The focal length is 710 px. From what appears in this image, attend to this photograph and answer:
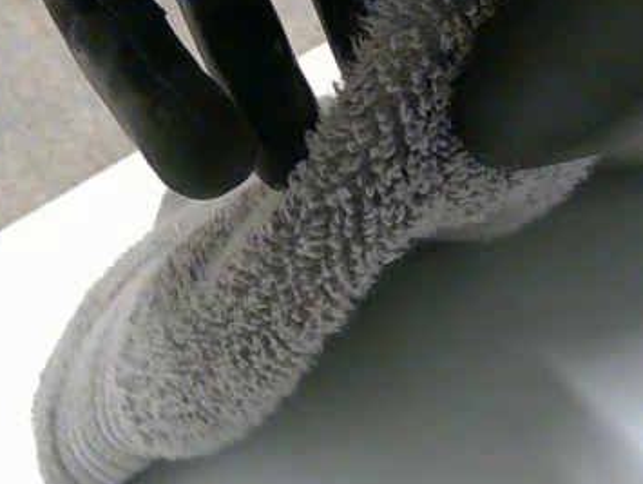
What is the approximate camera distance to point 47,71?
0.658 m

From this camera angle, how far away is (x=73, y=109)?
675 millimetres

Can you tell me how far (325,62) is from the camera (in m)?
0.647

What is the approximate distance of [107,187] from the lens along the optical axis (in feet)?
2.110

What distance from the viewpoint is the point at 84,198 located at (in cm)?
65.1

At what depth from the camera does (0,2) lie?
62.8cm
